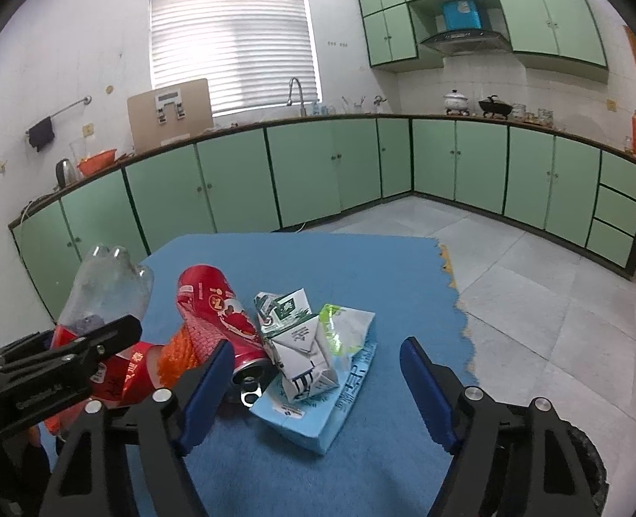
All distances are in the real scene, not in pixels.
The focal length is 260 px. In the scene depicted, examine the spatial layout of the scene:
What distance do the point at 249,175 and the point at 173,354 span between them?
1.509 metres

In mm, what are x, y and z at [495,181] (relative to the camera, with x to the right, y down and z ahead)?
(1311, -588, 1578)

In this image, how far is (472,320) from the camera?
0.870m

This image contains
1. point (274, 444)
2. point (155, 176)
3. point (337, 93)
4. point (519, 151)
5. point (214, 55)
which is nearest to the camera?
point (274, 444)

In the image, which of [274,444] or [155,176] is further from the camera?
[155,176]

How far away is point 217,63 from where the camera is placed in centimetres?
151.1

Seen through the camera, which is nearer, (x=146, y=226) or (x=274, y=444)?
(x=274, y=444)

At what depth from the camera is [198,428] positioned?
0.064m

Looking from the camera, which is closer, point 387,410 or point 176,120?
point 387,410

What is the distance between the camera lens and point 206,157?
1.322 metres

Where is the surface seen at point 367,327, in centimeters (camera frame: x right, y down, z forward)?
(3.8, 5.3, 19.6)

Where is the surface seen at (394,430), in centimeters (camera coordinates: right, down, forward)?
(5.1, 11.3, 14.2)

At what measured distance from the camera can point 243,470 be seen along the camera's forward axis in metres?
0.125

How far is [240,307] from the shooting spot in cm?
25.4

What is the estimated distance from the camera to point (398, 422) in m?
0.147

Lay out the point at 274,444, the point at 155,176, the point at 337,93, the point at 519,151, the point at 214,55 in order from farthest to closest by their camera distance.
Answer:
the point at 337,93 > the point at 214,55 > the point at 519,151 > the point at 155,176 > the point at 274,444

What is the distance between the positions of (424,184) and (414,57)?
123.8cm

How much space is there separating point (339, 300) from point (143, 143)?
1.644m

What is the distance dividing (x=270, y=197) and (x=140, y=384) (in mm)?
1567

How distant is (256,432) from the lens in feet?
0.502

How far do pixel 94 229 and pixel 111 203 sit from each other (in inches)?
7.24

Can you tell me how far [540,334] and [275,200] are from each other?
1.613 m

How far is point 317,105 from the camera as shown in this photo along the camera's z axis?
2.073 meters
